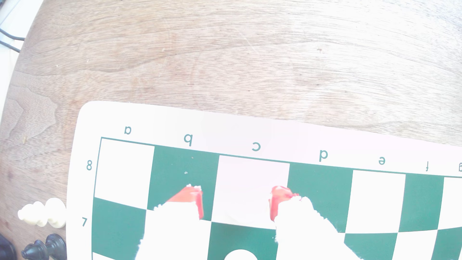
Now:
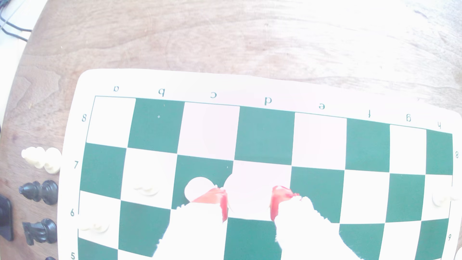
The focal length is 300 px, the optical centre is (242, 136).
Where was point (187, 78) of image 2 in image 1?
[221, 122]
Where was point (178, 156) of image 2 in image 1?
[212, 223]
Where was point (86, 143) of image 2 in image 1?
[95, 198]
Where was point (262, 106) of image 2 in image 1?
[316, 162]
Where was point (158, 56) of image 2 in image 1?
[181, 88]
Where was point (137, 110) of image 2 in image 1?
[156, 162]
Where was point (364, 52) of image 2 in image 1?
[426, 89]
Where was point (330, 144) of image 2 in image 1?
[387, 204]
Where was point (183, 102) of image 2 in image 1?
[217, 155]
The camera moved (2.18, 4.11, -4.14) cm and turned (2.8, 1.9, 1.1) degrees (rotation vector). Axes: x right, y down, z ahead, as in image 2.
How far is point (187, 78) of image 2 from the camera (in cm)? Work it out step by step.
Match in image 1: (221, 122)
Lens distortion: small
Without the rotation = (221, 122) rotated by (-2.8, -1.9, -1.1) degrees = (211, 137)
Parallax in y = 137 - 78 = 59 px
Pixels from centre = 137 - 136 = 1 px
Depth = (focal length · move down - pixels from centre · move ahead) / parallax = (300 · 4.11 - 1 · (-4.14)) / 59 = (1233 - (-4.14)) / 59 = 1237.14 / 59 = 21.0 cm
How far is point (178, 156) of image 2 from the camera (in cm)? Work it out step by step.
Match in image 1: (212, 223)
Lens distortion: small
Without the rotation = (212, 223) rotated by (-2.8, -1.9, -1.1) degrees = (203, 240)
Parallax in y = 240 - 156 = 84 px
Pixels from centre = 240 - 136 = 104 px
Depth = (focal length · move down - pixels from centre · move ahead) / parallax = (300 · 4.11 - 104 · (-4.14)) / 84 = (1233 - (-430.56)) / 84 = 1663.56 / 84 = 19.8 cm
